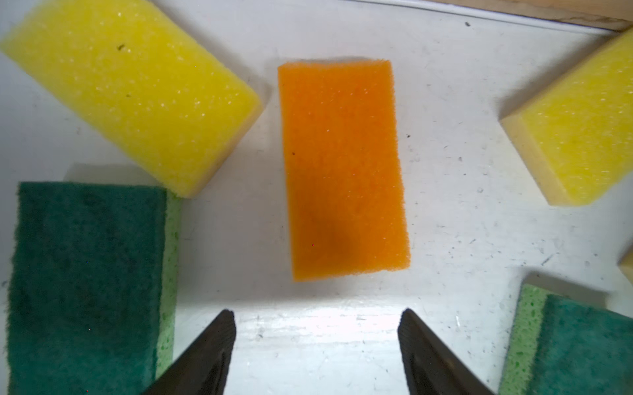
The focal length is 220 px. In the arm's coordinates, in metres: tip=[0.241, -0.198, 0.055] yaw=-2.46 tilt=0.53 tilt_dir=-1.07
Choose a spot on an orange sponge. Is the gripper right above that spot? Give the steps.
Orange sponge: at (344, 181)
Where the gripper would land: (305, 281)
Error right in the picture ≈ 0.022 m
Error up in the picture ≈ 0.058 m
Picture right, in the arm's axes = (cos(yaw), sin(yaw)) = (cos(-2.46), sin(-2.46)) = (-0.777, -0.630)
Picture up, in the arm's axes = (-sin(yaw), cos(yaw)) = (0.630, -0.777)
Move = error right × picture right + error up × picture up = 0.022 × (-0.777, -0.630) + 0.058 × (0.630, -0.777) = (0.019, -0.059) m
New position = tip + move = (0.241, -0.198) + (0.019, -0.059) = (0.260, -0.257) m
Distance to move = √(0.019² + (-0.059)²) = 0.062 m
Lined up (within 0.02 m)? 0.062 ≥ 0.02, so no
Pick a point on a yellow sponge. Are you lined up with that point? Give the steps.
Yellow sponge: at (106, 52)
Where the gripper would land: (305, 281)
Error right in the picture ≈ -0.104 m
Error up in the picture ≈ 0.121 m
Picture right, in the arm's axes = (cos(yaw), sin(yaw)) = (cos(-2.46), sin(-2.46)) = (-0.777, -0.630)
Picture up, in the arm's axes = (-sin(yaw), cos(yaw)) = (0.630, -0.777)
Move = error right × picture right + error up × picture up = -0.104 × (-0.777, -0.630) + 0.121 × (0.630, -0.777) = (0.157, -0.028) m
New position = tip + move = (0.241, -0.198) + (0.157, -0.028) = (0.398, -0.226) m
Distance to move = √(0.157² + (-0.028)²) = 0.159 m
Lined up (within 0.02 m)? 0.159 ≥ 0.02, so no
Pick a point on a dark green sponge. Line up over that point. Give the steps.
Dark green sponge: at (93, 288)
Where the gripper would land: (305, 281)
Error right in the picture ≈ -0.108 m
Error up in the picture ≈ 0.007 m, ignoring height (the point only appears below the landing spot because of the viewpoint)
Picture right, in the arm's axes = (cos(yaw), sin(yaw)) = (cos(-2.46), sin(-2.46)) = (-0.777, -0.630)
Picture up, in the arm's axes = (-sin(yaw), cos(yaw)) = (0.630, -0.777)
Move = error right × picture right + error up × picture up = -0.108 × (-0.777, -0.630) + 0.007 × (0.630, -0.777) = (0.088, 0.063) m
New position = tip + move = (0.241, -0.198) + (0.088, 0.063) = (0.329, -0.135) m
Distance to move = √(0.088² + 0.063²) = 0.108 m
Lined up to begin with (within 0.02 m)? 0.108 ≥ 0.02, so no
